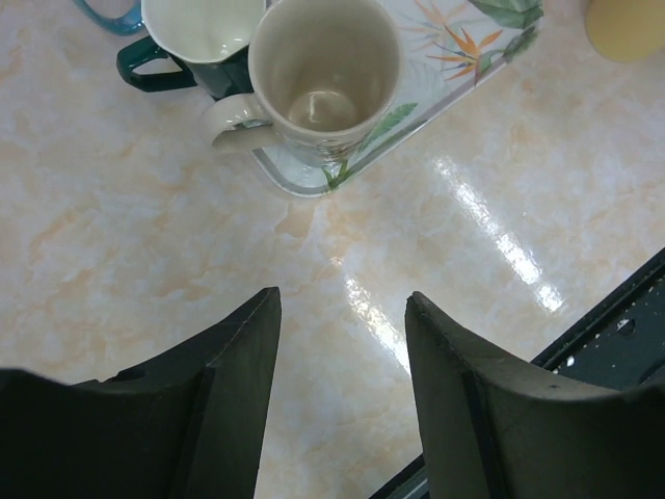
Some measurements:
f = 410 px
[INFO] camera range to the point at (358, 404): 37.6 centimeters
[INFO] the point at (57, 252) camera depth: 36.6 centimeters
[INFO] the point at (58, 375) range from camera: 36.3 centimeters
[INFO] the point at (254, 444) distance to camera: 11.0 centimeters
